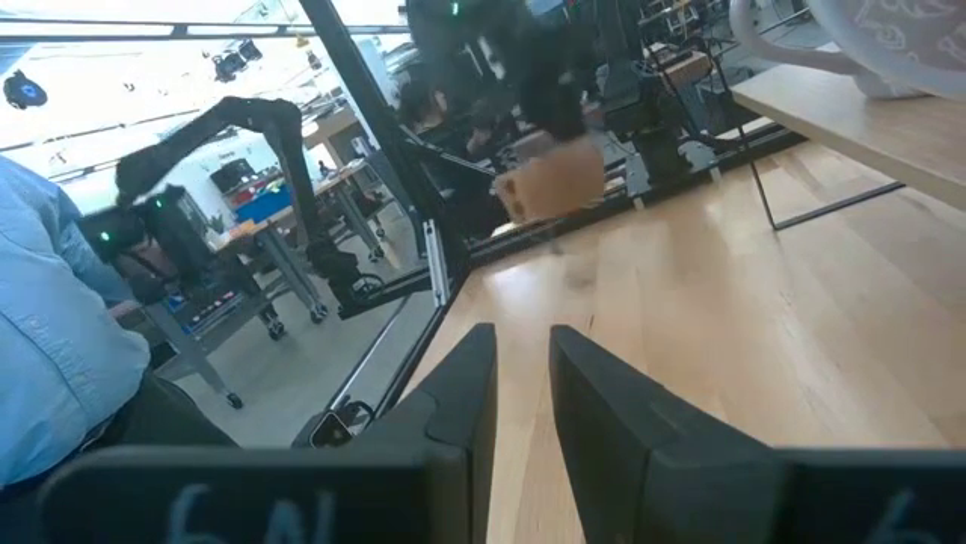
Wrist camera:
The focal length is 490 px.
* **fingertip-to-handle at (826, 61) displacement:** right 165mm / up 70mm / forward 175mm
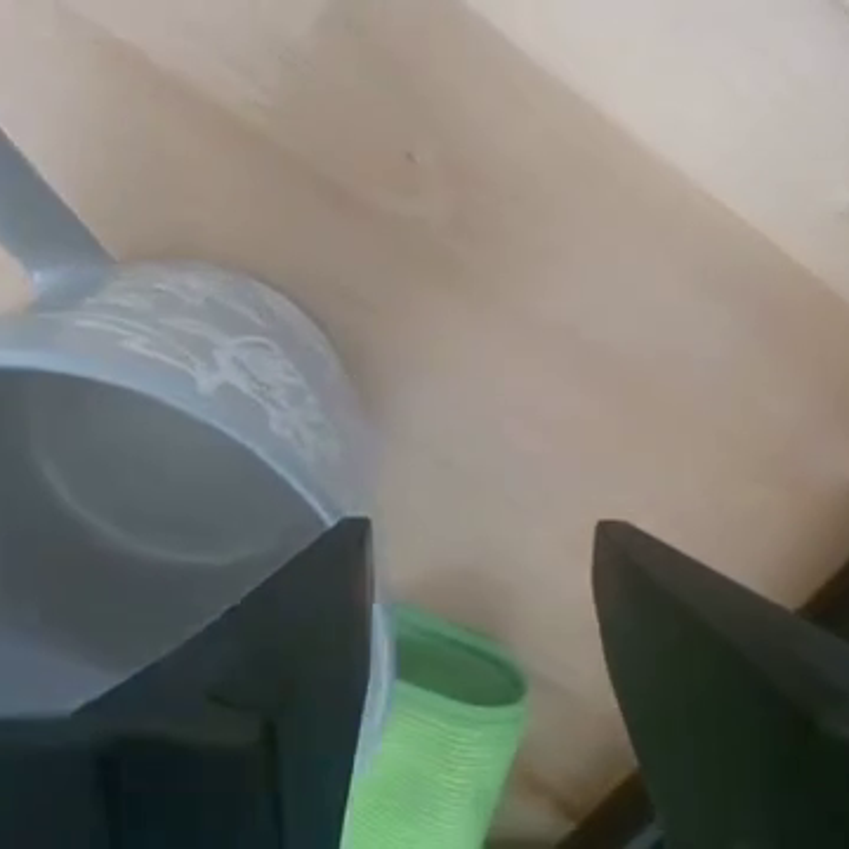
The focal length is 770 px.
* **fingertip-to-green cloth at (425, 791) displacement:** left 12mm / down 116mm / forward 69mm
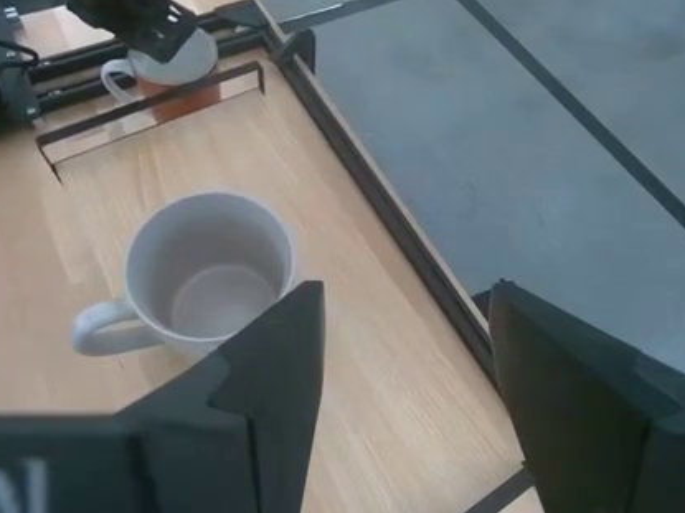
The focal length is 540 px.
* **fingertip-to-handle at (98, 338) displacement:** left 160mm / down 115mm / forward 175mm
